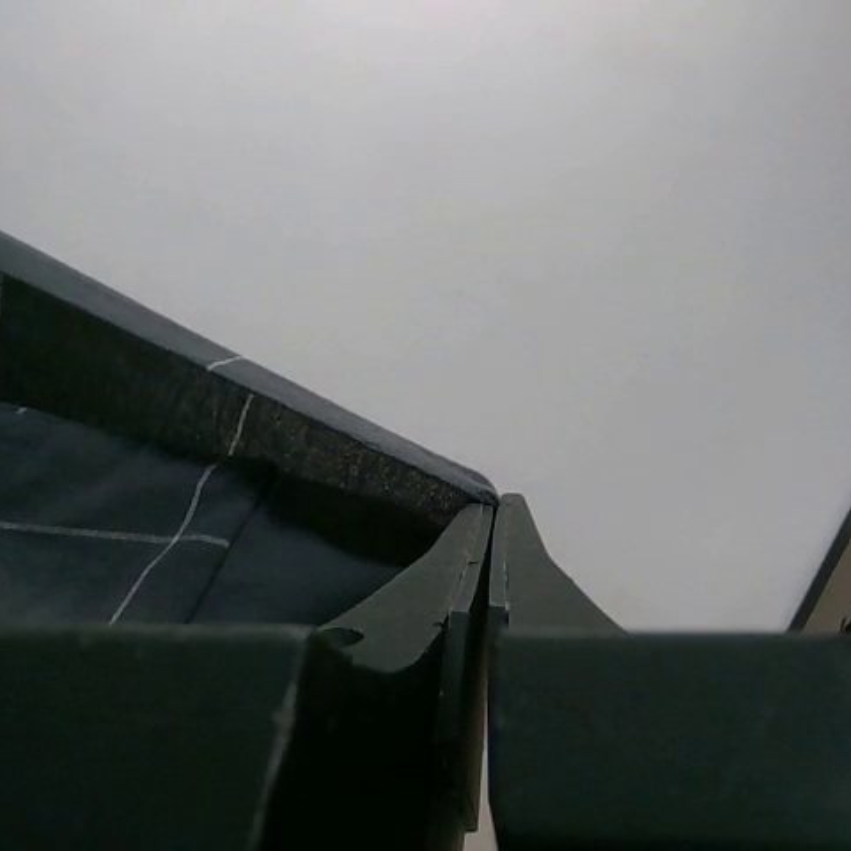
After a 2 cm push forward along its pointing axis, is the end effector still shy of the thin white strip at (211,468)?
Yes.

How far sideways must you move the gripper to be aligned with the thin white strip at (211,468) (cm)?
Left: 8.3 cm.

